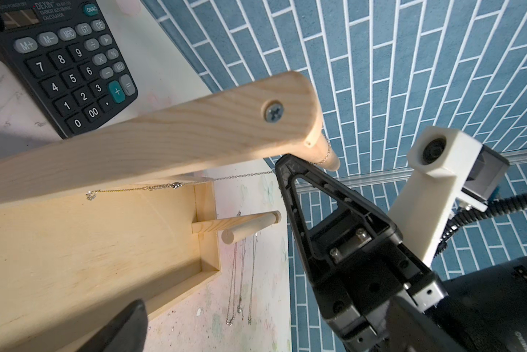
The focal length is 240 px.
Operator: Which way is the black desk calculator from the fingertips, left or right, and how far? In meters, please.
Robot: left: 0.195
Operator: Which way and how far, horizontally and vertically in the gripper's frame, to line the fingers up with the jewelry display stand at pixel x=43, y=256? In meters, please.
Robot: left: 0.191 and down: 0.073
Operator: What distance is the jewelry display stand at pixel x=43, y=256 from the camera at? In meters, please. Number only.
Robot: 0.209
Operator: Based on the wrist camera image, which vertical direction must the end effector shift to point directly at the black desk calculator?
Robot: up
